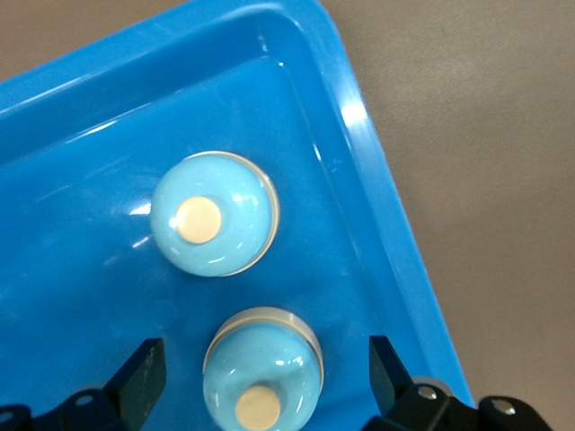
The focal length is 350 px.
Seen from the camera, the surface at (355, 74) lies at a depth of 18.3 cm.
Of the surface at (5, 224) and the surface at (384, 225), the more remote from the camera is the surface at (5, 224).
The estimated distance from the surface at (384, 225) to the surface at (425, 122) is 6.8 cm.
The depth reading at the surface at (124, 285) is 19.5 cm.
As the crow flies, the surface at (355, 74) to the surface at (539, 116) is 10.0 cm.
